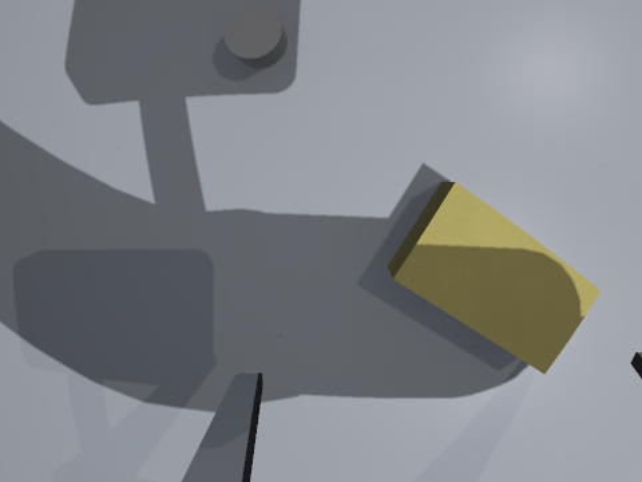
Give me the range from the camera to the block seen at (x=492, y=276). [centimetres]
That's 11.4cm.
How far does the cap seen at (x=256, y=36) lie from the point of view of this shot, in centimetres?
11.3cm from the camera.
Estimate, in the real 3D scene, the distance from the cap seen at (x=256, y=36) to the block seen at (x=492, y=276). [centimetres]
They're about 9.6cm apart.
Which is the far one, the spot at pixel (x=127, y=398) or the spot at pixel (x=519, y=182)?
The spot at pixel (x=127, y=398) is farther.
